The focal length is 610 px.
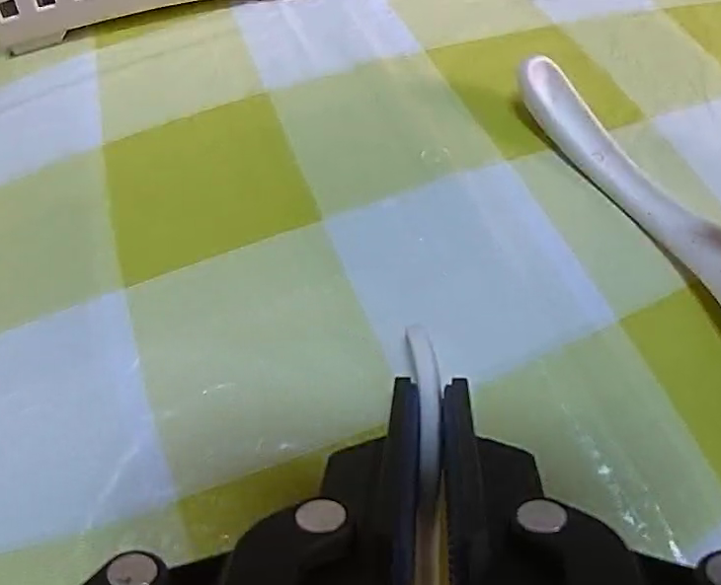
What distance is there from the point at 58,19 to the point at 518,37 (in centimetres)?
17.9

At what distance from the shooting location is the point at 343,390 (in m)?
0.136

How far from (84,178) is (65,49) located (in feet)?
0.257

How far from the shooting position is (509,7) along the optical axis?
0.698 feet

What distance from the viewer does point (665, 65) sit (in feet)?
0.640

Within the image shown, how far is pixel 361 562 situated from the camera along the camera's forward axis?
0.244ft

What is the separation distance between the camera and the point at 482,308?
0.145 meters

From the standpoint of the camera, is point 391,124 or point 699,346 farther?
point 391,124

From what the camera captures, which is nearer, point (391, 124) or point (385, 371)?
point (385, 371)

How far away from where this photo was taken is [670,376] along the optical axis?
0.133 meters

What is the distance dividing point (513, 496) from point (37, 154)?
0.583 ft

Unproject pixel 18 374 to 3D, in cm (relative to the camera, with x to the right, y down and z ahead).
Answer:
(-8.9, 2.2, 13.9)

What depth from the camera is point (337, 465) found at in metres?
0.097

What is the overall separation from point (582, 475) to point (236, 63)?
0.168m

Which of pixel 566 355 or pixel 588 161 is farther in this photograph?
pixel 588 161

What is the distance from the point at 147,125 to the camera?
0.183 m

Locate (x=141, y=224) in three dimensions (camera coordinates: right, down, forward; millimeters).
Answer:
(-62, -18, 162)
